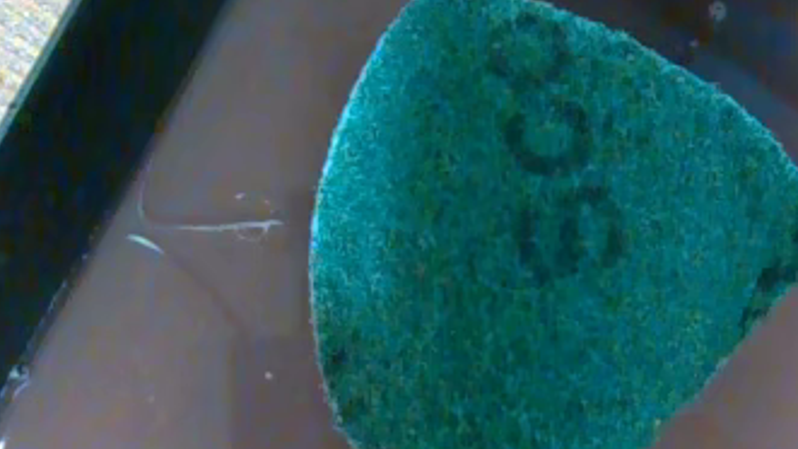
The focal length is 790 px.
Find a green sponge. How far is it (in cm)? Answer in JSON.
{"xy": [574, 220], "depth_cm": 7.6}
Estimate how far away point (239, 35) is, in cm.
15.0
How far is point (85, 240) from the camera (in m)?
0.14
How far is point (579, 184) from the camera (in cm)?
7.7
